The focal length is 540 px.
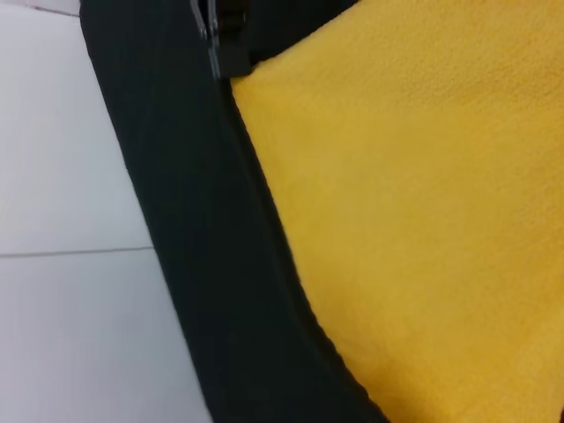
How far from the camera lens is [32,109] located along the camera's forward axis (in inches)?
23.46

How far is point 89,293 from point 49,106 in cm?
23.9

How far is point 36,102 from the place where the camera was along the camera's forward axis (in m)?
0.604

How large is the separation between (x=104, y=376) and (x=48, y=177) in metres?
0.218

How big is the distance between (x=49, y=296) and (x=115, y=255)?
0.075m

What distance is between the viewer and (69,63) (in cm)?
66.3

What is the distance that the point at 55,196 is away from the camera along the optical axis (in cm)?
54.4

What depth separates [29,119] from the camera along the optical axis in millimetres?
587

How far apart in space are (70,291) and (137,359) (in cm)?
8.9

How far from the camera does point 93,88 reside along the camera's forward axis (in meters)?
0.654

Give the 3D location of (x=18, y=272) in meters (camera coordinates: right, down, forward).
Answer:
(-0.230, 0.053, 0.484)

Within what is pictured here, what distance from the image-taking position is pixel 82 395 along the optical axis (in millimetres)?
444

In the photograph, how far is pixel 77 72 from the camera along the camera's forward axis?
0.661 m

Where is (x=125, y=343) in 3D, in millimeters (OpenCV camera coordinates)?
(-135, 116, 484)

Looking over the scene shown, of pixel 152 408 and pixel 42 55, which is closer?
pixel 152 408

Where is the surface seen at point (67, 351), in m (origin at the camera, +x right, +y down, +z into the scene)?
(-0.177, 0.116, 0.459)

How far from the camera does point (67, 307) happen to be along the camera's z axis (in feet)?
1.584

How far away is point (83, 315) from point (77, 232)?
0.298 ft

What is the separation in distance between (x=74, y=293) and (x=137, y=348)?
0.078m
